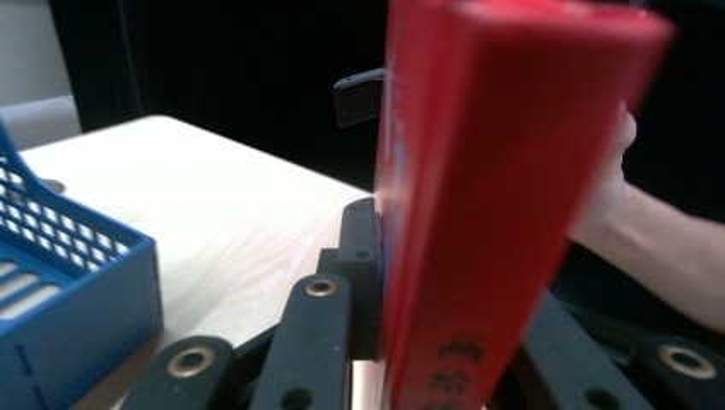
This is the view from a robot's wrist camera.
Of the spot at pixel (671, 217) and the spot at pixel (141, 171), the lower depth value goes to the spot at pixel (671, 217).
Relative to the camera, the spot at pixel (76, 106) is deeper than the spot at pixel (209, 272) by 0.968 m.
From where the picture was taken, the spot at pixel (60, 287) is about 0.297 m away.
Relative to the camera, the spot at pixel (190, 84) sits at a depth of 1.484 m.
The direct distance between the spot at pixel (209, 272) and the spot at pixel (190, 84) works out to 1.375 m.
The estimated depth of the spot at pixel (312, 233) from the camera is 0.434 m.
